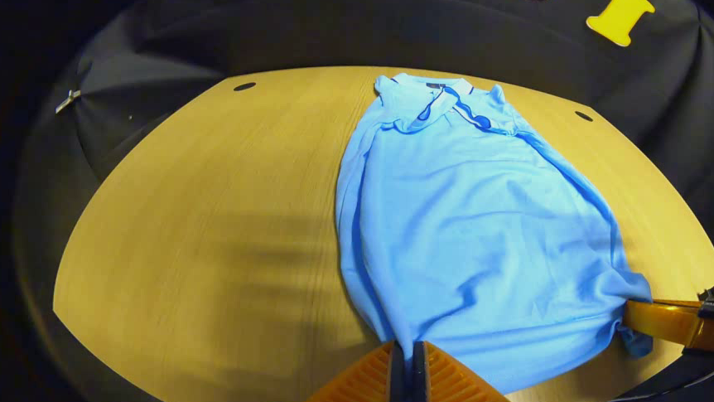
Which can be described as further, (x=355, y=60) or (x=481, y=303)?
(x=355, y=60)

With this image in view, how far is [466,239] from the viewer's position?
0.198 m

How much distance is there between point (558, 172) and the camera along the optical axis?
0.265m

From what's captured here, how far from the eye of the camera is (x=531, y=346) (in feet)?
0.400

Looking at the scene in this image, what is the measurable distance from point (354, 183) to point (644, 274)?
13.39 inches

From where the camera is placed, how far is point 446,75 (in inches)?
22.17

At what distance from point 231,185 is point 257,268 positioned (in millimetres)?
123

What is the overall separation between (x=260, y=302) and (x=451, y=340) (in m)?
0.132

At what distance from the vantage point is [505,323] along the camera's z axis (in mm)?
140

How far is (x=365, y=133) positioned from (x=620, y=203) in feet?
1.199

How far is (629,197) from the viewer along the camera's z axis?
241 millimetres

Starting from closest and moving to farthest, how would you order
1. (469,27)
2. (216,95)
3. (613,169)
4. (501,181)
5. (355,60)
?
(501,181), (613,169), (469,27), (216,95), (355,60)

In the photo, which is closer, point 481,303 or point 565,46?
point 481,303

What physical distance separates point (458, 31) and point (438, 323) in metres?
0.638

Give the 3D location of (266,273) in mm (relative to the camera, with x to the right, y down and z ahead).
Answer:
(-70, 58, 187)

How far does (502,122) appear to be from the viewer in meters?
0.347

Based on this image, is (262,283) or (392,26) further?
(392,26)

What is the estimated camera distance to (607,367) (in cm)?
9.3

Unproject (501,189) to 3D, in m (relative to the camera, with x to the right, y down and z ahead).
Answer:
(0.143, -0.016, 0.241)

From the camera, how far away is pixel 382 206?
0.744 ft

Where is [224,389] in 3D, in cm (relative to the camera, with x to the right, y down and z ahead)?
(-10.0, 13.1, 11.7)

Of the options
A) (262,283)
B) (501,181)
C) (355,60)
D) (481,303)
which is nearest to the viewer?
(481,303)

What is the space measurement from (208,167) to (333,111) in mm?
199
